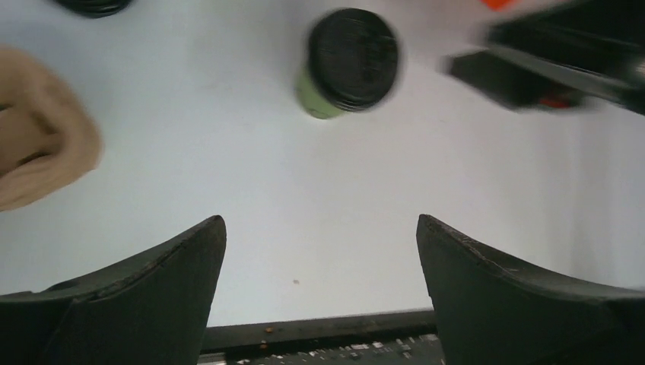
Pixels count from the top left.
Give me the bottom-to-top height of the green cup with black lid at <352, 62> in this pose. It's 4.6 in tall.
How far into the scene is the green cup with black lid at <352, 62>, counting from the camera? The depth is 10.7 in.
